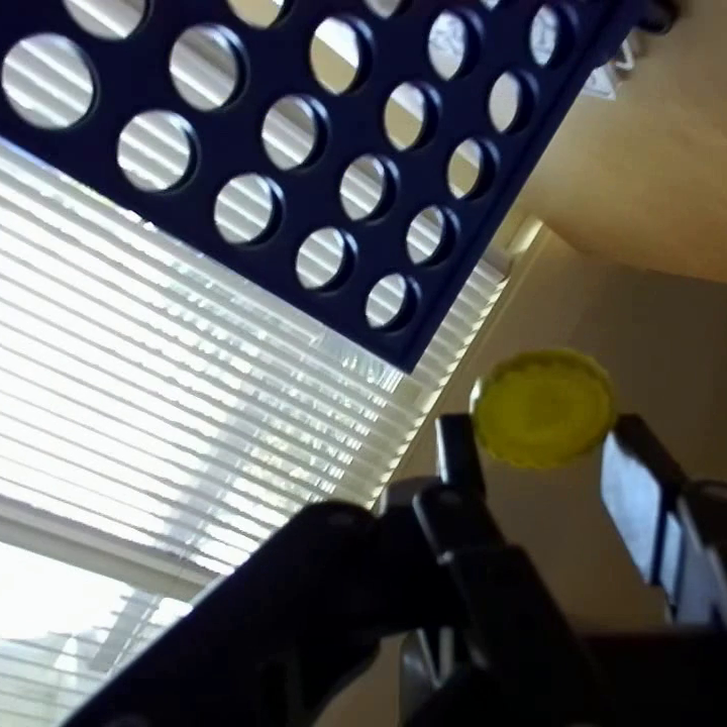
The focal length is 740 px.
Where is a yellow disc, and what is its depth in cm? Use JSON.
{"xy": [544, 407], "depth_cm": 15.4}
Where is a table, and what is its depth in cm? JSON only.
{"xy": [698, 182], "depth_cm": 59.4}
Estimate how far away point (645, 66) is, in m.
0.477
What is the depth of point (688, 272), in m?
0.821
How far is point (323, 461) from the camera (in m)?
0.980
